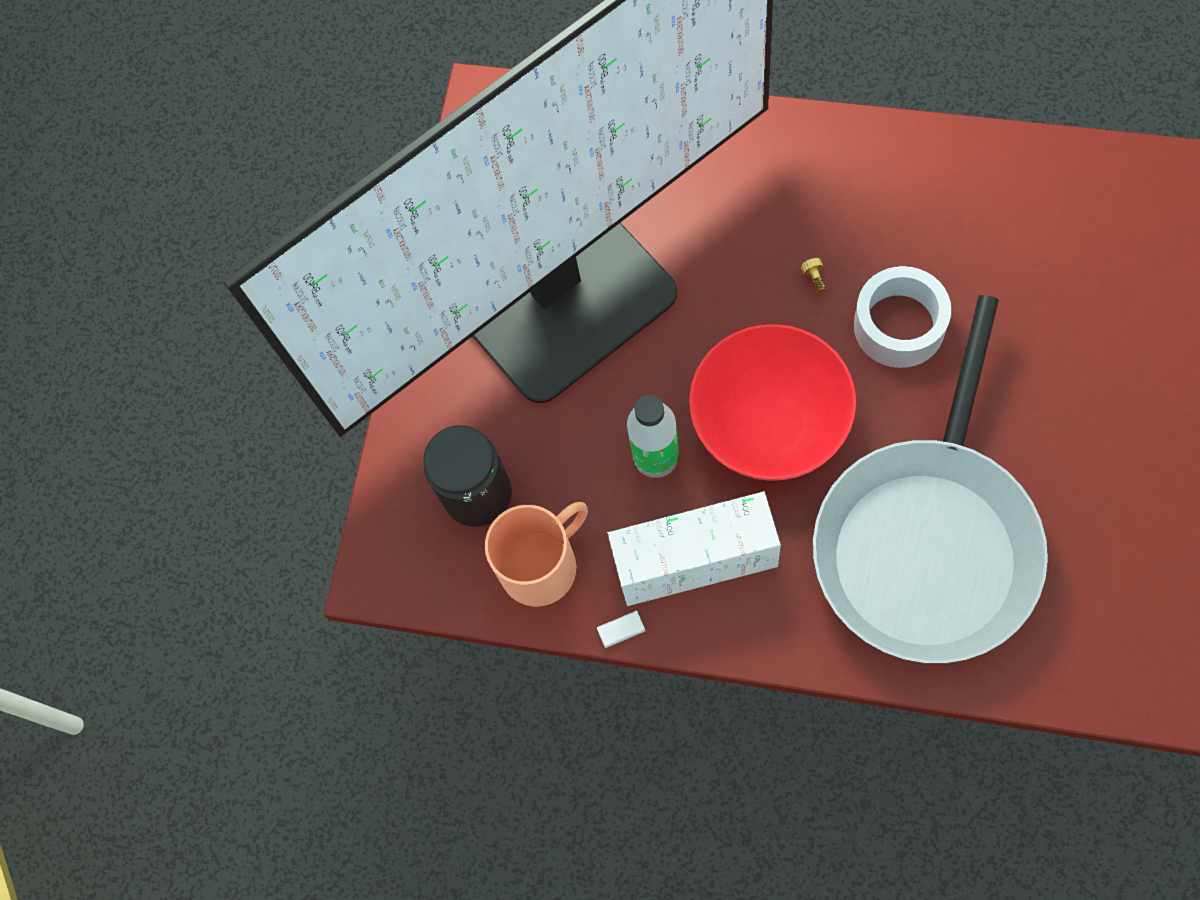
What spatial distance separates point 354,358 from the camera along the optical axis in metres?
1.454

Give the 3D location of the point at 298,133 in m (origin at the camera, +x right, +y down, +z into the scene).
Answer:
(-0.537, -0.564, 2.612)

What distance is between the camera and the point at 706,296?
168.9 centimetres

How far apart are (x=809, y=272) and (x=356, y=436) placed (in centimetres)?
99.3

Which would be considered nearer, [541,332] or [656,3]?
[656,3]

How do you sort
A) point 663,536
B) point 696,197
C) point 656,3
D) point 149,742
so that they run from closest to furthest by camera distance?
point 656,3, point 663,536, point 696,197, point 149,742

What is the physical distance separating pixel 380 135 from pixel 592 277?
104.0cm

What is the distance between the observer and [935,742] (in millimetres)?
2176

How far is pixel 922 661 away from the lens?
4.880 feet

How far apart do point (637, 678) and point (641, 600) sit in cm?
70.2

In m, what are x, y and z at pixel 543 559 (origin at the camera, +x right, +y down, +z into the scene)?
(-0.062, 0.119, 1.598)

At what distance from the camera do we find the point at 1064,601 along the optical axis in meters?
1.540

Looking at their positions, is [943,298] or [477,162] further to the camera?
[943,298]

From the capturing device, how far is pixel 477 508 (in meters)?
1.556

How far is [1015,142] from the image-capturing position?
1720mm

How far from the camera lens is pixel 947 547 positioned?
5.135 ft

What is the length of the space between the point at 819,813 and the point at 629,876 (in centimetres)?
29.4
